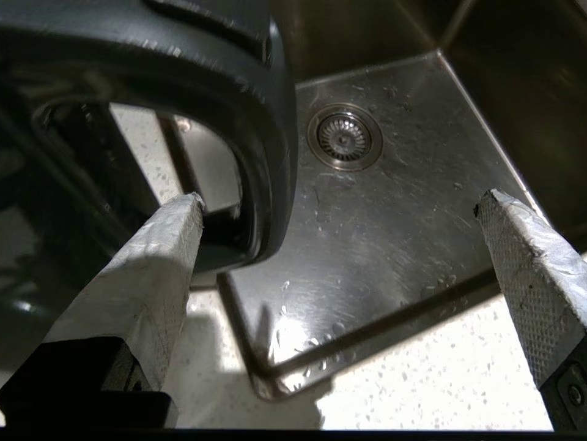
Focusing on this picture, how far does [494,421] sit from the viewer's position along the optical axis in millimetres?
268

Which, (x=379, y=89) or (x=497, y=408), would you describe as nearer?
(x=497, y=408)

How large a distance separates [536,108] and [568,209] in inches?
5.72

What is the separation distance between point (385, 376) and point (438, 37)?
1.717 feet

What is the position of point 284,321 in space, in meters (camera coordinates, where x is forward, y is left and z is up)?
(0.491, 0.011, -0.124)

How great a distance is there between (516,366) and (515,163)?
40.6 cm

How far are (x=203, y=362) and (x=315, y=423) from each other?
8.2 centimetres

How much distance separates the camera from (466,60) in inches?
24.18

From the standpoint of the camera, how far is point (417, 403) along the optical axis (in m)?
0.266

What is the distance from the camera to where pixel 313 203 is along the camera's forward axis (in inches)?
22.09

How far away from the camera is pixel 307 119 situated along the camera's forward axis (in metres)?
0.583

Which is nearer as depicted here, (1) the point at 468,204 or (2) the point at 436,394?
(2) the point at 436,394

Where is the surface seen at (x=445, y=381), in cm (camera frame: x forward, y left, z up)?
(27.4, -10.7, -11.3)

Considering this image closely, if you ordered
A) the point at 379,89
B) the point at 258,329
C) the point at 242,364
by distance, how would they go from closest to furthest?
the point at 242,364, the point at 258,329, the point at 379,89

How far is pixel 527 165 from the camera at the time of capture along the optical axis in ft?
1.888

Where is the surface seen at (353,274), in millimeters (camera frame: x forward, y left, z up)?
(531, -80, -73)

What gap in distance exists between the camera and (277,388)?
27.1cm

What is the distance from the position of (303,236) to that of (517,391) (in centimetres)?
31.9

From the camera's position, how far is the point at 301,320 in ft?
1.624

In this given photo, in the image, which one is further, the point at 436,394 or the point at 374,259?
the point at 374,259

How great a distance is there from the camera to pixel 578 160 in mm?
503

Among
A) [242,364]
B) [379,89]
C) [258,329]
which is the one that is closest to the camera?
[242,364]

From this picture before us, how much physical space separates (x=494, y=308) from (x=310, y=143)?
14.23 inches
